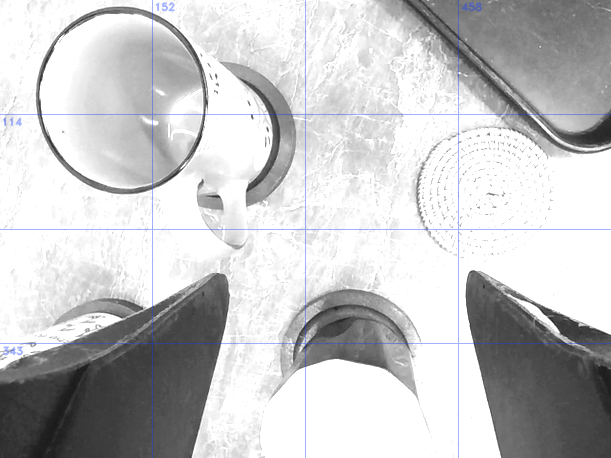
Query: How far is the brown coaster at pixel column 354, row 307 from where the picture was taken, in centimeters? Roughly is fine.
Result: 31
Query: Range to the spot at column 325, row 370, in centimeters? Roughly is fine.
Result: 20
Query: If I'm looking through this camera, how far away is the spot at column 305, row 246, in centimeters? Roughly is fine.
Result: 32
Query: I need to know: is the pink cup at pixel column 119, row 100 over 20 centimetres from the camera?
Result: yep
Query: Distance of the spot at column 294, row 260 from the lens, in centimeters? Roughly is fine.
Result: 32
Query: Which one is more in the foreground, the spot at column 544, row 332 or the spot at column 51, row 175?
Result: spot at column 544, row 332
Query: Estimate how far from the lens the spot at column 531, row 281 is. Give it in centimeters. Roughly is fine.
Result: 29
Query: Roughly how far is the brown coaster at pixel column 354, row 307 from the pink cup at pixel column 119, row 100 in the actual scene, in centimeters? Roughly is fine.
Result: 20
